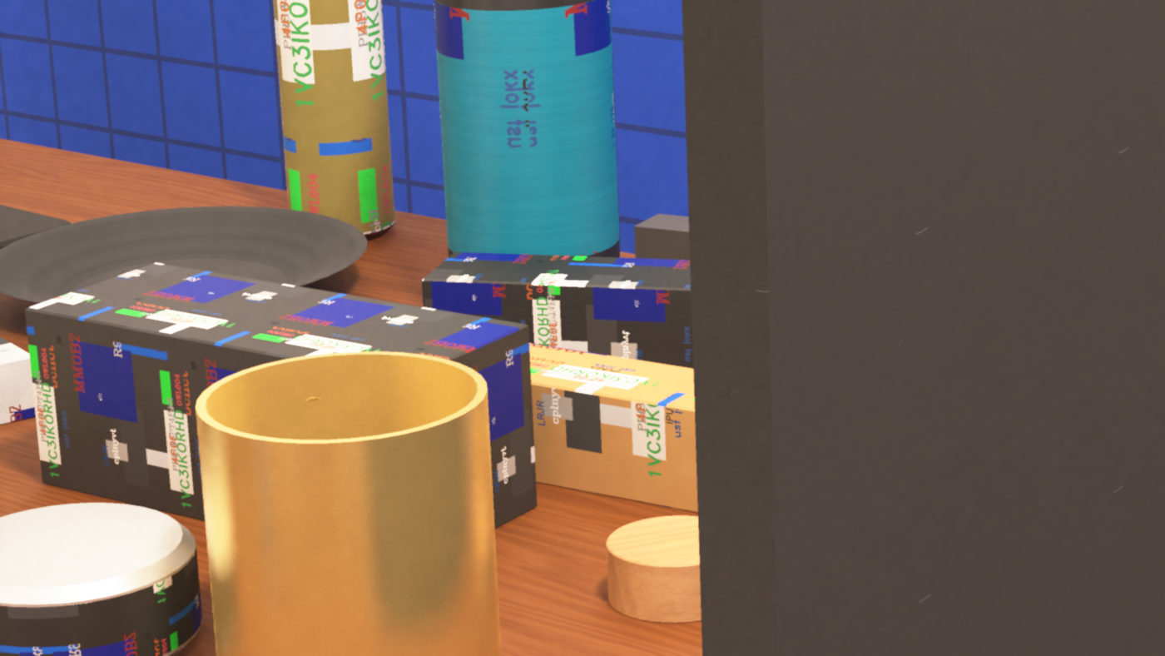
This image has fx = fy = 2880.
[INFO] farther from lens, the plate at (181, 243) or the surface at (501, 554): the plate at (181, 243)
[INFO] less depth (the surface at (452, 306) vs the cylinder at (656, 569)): the cylinder at (656, 569)
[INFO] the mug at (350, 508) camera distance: 0.87 m
